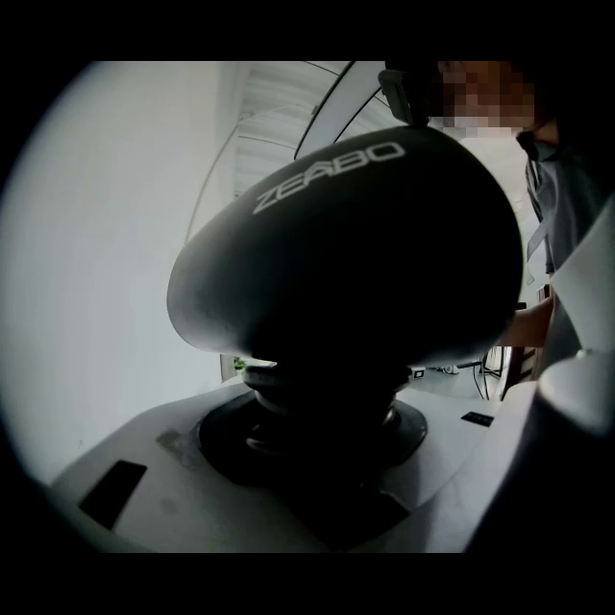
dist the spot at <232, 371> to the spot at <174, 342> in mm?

~1186 mm.

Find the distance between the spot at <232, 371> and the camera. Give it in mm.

~1365 mm.

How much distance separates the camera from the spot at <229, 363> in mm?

~1368 mm.

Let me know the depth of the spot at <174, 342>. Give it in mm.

~384 mm.

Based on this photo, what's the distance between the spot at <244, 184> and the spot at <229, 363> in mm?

~1769 mm.

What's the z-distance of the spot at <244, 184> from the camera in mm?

~1029 mm.

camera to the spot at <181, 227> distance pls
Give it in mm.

~362 mm.

